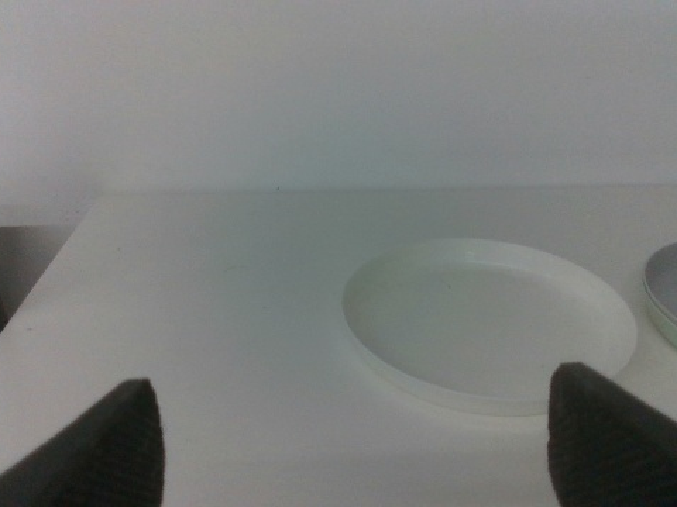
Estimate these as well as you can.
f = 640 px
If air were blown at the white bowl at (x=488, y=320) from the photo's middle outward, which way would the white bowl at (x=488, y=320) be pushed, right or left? Right
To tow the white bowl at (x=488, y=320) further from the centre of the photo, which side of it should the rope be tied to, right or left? Right
